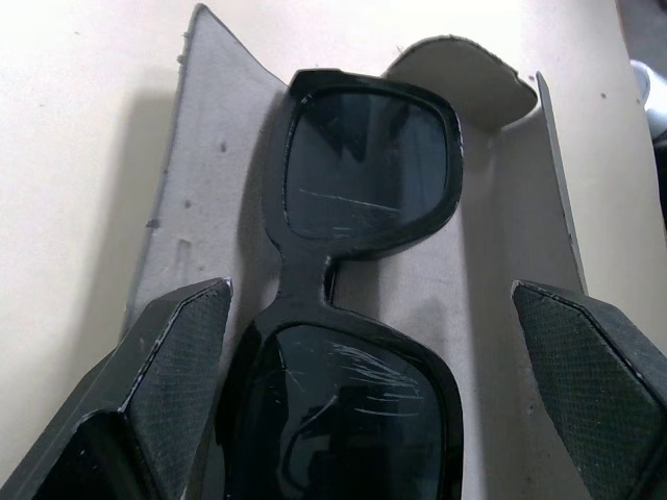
Q1. Check the photo: how much farther is pixel [227, 60] than the sunglasses at [354, 318]? (Unit: m) Reply in plain English.
A1. Along the optical axis, pixel [227, 60] lies beyond the sunglasses at [354, 318] by 0.023 m.

Q2. Depth of pixel [219, 151] from the viewer? (Unit: m) Reply in plain English.
A2. The distance from the camera to pixel [219, 151] is 0.112 m.

Q3. Taking 0.2 m as the threshold, is pixel [304, 120] beyond it from the camera? True or false?
A3. False.

Q4. closer one? pixel [482, 375] / pixel [591, 325]
Reply in plain English.
A4. Of pixel [482, 375] and pixel [591, 325], nearest the camera position is pixel [591, 325].

Q5. Give the depth of pixel [292, 207] relative to the camera. (Unit: m) Reply in plain English.
A5. The distance from the camera to pixel [292, 207] comes out to 0.109 m.

Q6. In this picture, how far from the camera is pixel [46, 156]? (Unit: m) Reply in plain English.
A6. The range from the camera to pixel [46, 156] is 0.110 m.

